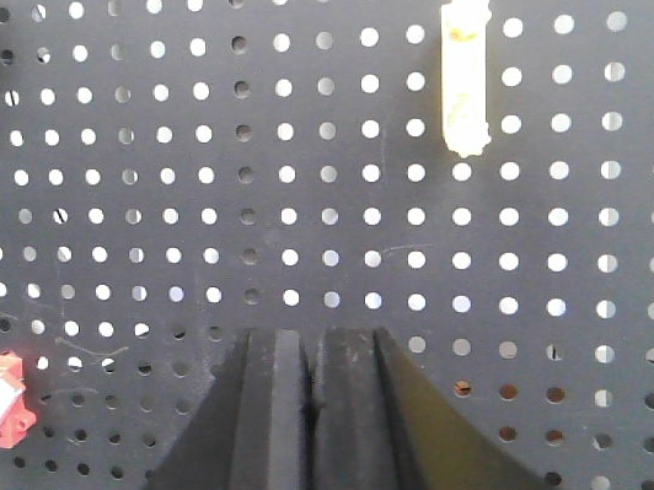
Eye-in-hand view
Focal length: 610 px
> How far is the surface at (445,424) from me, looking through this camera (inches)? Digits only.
3.1
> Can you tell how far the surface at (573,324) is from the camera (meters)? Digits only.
0.217
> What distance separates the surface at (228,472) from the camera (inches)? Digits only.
2.9
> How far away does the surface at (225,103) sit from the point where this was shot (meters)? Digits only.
0.221
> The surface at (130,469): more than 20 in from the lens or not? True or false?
false
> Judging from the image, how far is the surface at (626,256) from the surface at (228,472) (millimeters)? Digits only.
175
